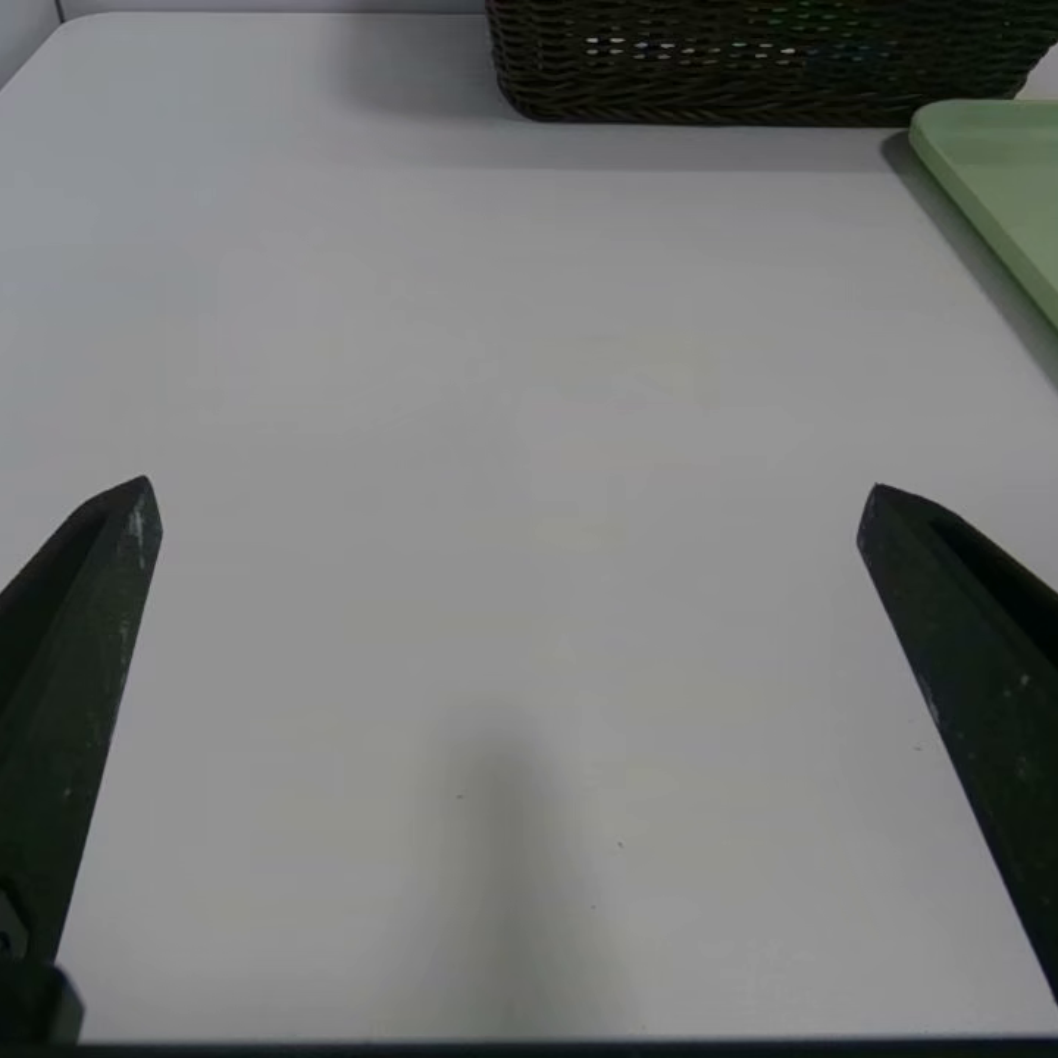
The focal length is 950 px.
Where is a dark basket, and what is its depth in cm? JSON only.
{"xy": [604, 60], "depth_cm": 40.9}
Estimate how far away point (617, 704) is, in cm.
20.8
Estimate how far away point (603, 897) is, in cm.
17.8
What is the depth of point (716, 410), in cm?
28.1
